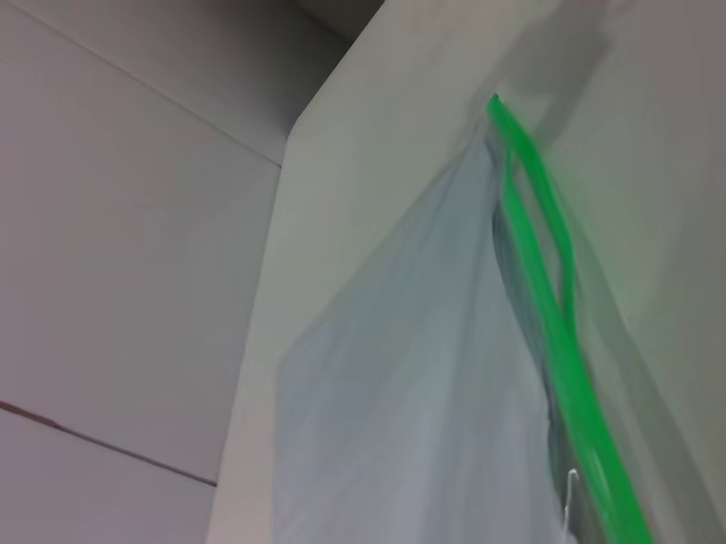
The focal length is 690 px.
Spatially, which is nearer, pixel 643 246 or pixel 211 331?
pixel 643 246

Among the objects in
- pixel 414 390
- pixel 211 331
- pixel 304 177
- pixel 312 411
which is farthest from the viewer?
pixel 304 177

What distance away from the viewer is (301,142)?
74.8 cm

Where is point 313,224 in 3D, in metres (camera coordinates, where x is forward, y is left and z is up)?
(0.579, 0.035, 0.042)

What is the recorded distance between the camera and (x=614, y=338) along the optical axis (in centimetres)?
23.1

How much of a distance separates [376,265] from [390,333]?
2.71 inches

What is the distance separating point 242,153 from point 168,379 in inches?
12.33

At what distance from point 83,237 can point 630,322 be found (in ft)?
1.461

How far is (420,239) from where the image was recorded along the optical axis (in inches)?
15.39

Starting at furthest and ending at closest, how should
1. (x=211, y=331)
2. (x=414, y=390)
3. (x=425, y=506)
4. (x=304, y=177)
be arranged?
(x=304, y=177) > (x=211, y=331) > (x=414, y=390) > (x=425, y=506)

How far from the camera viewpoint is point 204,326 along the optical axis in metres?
0.567

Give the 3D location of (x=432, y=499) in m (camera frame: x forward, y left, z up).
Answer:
(0.274, -0.030, -0.089)

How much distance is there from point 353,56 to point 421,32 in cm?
18.0

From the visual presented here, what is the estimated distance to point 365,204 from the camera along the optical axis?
19.44 inches

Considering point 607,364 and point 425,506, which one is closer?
point 607,364

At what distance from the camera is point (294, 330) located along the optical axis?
50.2cm

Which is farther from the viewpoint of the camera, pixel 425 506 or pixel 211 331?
pixel 211 331

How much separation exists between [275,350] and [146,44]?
0.423 metres

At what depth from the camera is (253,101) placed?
0.823m

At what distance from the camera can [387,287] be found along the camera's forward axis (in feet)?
1.317

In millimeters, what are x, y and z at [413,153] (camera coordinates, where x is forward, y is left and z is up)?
(456, -38, 80)

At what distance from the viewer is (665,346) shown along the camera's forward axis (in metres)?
0.213
